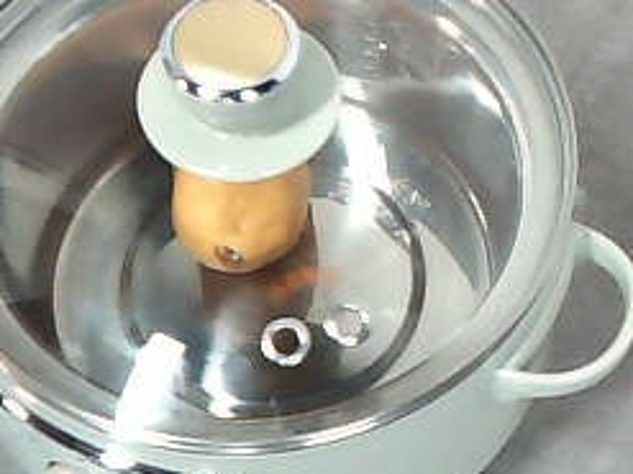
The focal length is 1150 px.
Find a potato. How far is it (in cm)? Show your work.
Location: (242, 219)
Edge pixels: (175, 223), (308, 217)
Size in the image = sqrt((308 - 175)**2 + (223 - 217)**2) = 133 px
Physical size ~ 5.3 cm
Distance = focal length * physical size / size in the image = 1150 * 5.3 / 133 = 45.8 cm
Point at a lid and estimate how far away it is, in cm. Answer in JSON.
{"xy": [252, 157], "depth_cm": 38.8}
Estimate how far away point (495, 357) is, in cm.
40.3
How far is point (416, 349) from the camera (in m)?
0.51
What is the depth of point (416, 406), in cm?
39.2
